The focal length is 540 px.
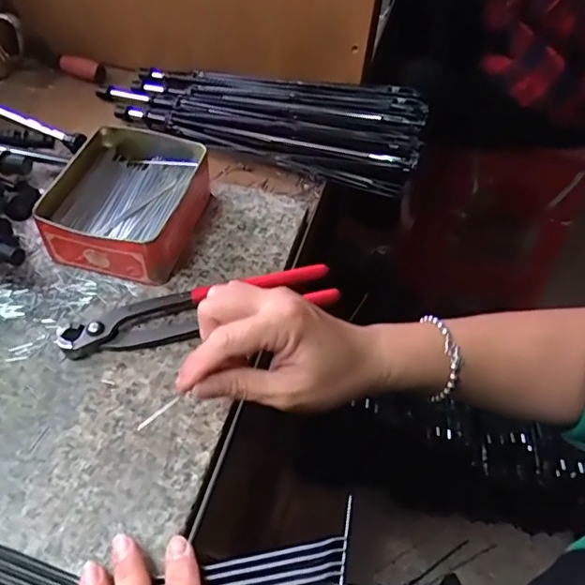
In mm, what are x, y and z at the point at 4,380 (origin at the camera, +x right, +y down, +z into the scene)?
(-191, 58, 356)

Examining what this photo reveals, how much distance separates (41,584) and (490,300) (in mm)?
1686

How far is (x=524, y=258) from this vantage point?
160.0 cm

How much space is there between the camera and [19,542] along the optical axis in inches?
11.68

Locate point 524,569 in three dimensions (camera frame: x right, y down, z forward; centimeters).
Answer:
(45.1, 53.8, 104.4)

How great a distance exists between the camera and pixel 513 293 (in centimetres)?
176.7

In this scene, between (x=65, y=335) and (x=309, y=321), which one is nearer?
(x=309, y=321)

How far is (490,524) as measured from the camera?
3.638 feet

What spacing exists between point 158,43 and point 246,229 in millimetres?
291

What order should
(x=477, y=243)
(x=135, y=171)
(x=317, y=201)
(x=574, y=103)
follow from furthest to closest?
(x=477, y=243), (x=574, y=103), (x=317, y=201), (x=135, y=171)

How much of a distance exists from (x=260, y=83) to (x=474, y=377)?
1.233ft

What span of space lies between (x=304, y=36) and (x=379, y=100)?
10.8 centimetres

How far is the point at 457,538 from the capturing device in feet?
3.598

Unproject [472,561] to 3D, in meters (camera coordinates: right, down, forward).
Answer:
(0.356, 0.530, 1.061)

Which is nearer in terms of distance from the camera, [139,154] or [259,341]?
[259,341]

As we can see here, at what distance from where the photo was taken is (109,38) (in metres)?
0.600

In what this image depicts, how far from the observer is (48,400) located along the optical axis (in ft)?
1.143

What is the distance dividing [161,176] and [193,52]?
23.5cm

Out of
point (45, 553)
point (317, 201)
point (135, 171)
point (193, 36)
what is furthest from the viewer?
point (193, 36)

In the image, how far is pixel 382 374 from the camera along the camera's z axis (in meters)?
0.331

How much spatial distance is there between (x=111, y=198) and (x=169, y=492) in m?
0.242

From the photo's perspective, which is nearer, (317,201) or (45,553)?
(45,553)

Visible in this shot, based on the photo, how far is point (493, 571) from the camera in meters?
1.044
